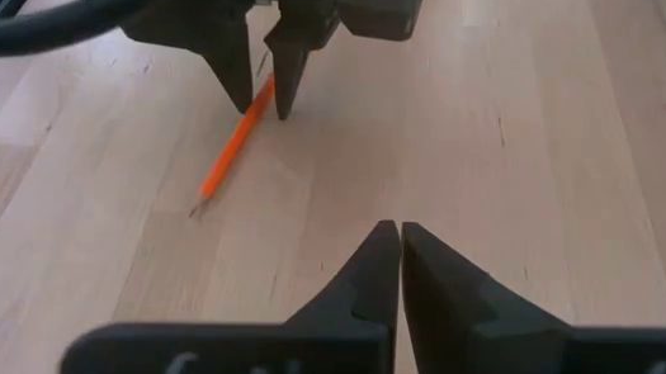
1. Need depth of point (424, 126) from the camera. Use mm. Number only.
258
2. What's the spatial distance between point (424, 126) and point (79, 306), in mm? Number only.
220
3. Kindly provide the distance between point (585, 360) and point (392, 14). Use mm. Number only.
179
